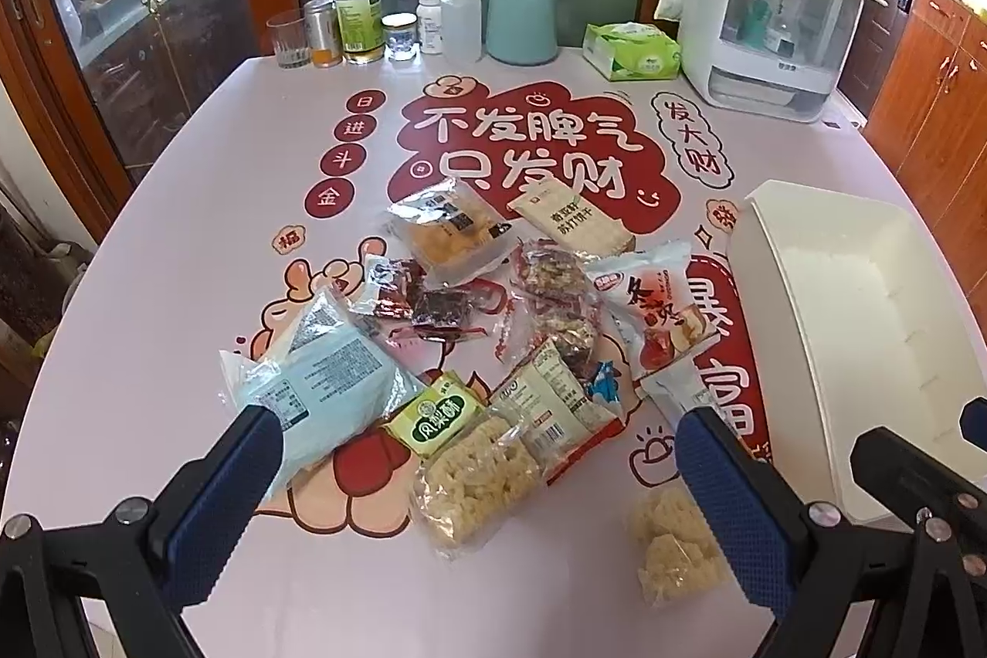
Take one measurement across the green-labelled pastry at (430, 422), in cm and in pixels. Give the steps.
Actual span: about 6.1 cm
Edge pixels: (405, 443), (471, 389)
Span in the image = sqrt((471 - 405)^2 + (443 - 389)^2) = 85 px
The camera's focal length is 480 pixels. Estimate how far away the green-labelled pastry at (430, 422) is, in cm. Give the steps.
Depth = focal length * actual span / span in the image = 480 * 6.1 / 85 = 34.4 cm
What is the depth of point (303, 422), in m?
0.302
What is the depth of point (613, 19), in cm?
72.9
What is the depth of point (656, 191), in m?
0.500
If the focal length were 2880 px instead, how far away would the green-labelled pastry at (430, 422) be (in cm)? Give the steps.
Depth = focal length * actual span / span in the image = 2880 * 6.1 / 85 = 206.7 cm
